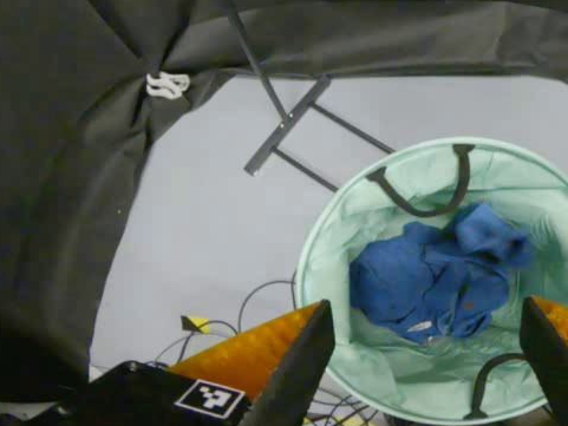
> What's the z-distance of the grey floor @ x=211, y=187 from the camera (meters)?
~0.825 m
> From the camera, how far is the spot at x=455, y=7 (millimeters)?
~533 mm
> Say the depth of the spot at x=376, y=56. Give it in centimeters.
~68.2 cm
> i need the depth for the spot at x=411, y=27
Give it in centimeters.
~60.3 cm
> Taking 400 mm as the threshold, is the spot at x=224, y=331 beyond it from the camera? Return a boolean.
true
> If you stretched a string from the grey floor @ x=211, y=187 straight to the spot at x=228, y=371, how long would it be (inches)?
~28.9 in
